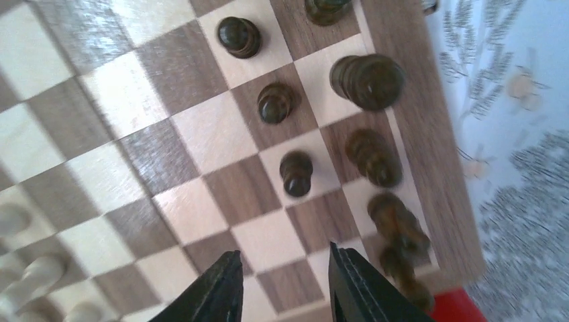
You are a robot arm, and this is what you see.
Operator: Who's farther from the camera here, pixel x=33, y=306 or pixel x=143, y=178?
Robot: pixel x=33, y=306
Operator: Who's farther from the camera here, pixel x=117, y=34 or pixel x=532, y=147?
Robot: pixel x=532, y=147
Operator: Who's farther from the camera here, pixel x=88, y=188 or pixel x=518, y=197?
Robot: pixel x=518, y=197
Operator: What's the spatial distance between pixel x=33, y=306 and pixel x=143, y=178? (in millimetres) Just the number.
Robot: 113
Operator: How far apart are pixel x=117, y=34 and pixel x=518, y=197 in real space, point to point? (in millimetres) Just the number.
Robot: 223
